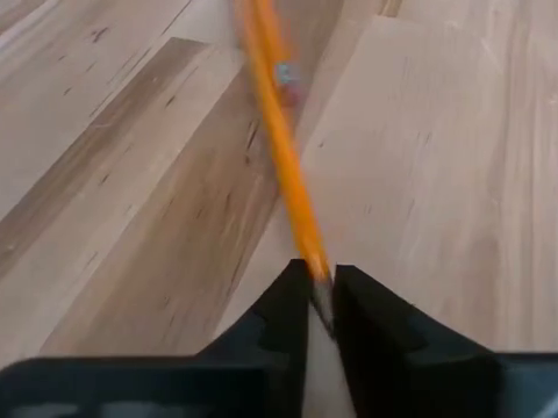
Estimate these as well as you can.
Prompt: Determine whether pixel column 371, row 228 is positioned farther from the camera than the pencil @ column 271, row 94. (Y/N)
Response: N

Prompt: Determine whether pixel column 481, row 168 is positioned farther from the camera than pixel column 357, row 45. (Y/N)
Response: N

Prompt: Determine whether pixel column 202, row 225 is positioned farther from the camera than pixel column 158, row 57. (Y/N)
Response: N

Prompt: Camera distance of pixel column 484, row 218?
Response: 0.101 metres

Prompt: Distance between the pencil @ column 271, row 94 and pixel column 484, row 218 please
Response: 0.074 metres

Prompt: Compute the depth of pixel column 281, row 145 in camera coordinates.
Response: 0.111 metres

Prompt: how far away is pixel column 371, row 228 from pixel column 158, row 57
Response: 0.101 metres

